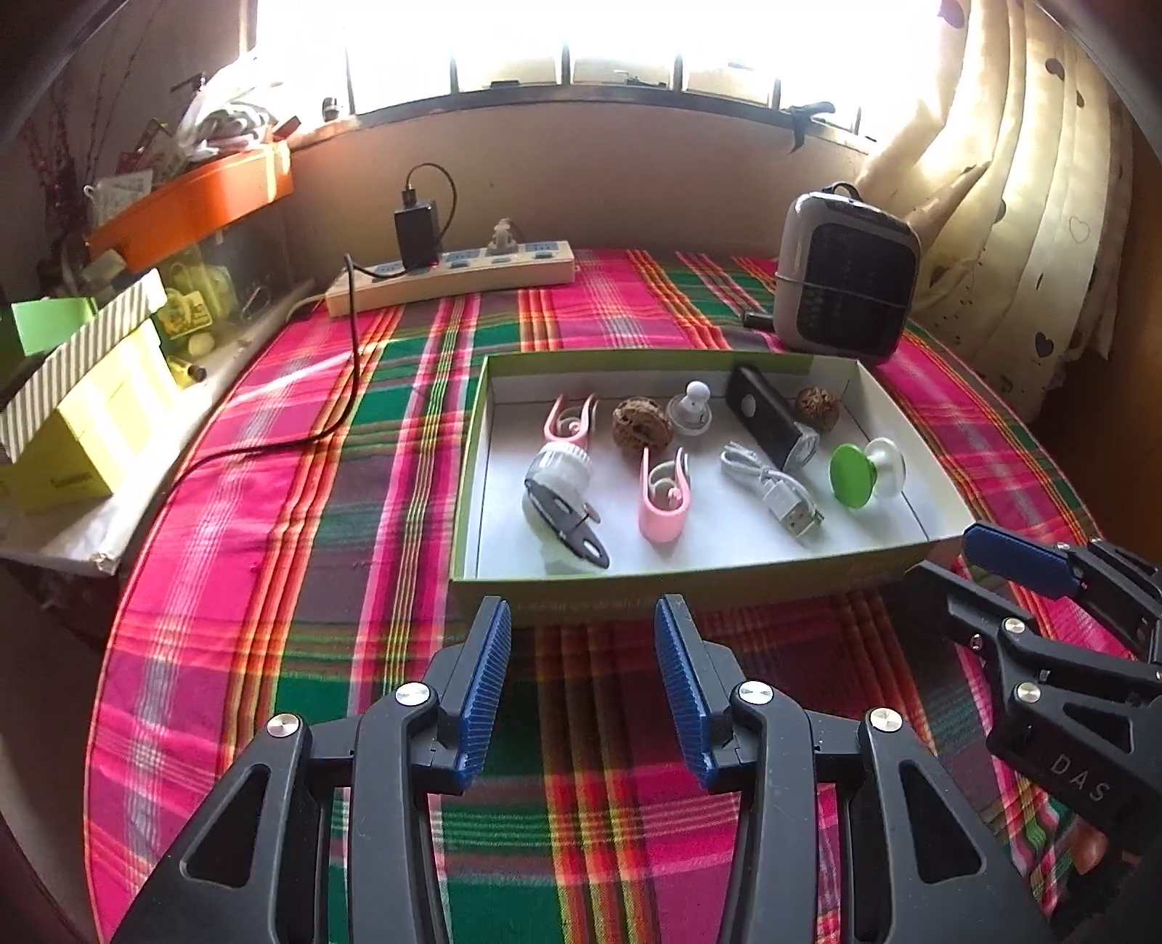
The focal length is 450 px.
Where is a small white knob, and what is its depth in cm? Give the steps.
Location: (691, 411)
Edges: (684, 392), (702, 433)
Size in the image = sqrt((702 - 684)^2 + (433 - 392)^2) = 45 px
True size: about 2.4 cm
Distance from the camera = focal length * true size / size in the image = 450 * 2.4 / 45 = 24.0 cm
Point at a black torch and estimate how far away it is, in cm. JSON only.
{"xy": [770, 425], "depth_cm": 22.3}
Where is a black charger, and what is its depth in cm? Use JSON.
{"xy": [417, 232], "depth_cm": 35.7}
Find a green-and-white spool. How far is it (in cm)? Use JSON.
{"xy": [865, 473], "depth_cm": 18.7}
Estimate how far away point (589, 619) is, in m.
0.16
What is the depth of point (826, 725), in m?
0.07
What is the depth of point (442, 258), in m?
0.41
